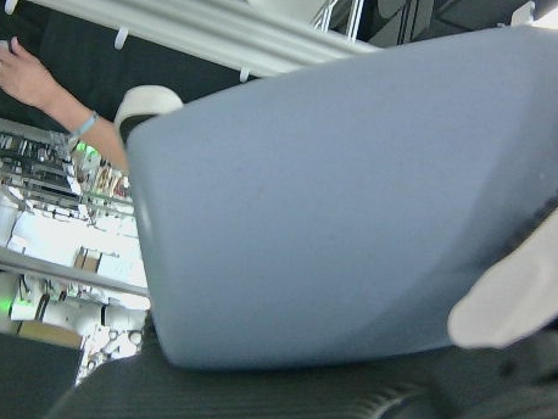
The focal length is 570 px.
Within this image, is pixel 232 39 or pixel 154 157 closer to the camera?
pixel 154 157

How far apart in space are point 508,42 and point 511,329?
0.175 ft

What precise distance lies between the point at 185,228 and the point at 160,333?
20mm

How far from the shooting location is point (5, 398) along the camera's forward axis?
0.605 meters

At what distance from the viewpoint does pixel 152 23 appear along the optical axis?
1.856ft

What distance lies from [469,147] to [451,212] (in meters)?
0.012

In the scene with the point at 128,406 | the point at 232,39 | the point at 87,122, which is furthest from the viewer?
the point at 87,122

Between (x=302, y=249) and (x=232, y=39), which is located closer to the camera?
(x=302, y=249)

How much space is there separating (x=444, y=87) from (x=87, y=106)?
42.26 inches

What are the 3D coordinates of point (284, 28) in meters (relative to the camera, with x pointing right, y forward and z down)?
(0.006, 0.591, -0.192)

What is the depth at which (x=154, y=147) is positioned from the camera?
103 millimetres

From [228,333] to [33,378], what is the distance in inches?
23.42

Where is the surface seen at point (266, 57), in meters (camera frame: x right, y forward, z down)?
(-0.014, 0.591, -0.160)

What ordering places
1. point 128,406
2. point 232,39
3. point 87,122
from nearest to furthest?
point 128,406, point 232,39, point 87,122

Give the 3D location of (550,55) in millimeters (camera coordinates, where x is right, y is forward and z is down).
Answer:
(48, 99, -27)

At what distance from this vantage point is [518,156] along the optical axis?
0.095 metres

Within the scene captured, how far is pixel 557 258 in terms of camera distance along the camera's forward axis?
3.07 inches

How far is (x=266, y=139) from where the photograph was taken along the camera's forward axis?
9.9cm

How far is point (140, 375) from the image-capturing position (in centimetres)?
9.4

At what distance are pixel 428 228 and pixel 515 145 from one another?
21 mm

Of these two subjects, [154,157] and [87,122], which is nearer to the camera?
[154,157]

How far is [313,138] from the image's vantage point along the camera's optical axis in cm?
9.8

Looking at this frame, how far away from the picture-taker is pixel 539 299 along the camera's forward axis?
0.076m
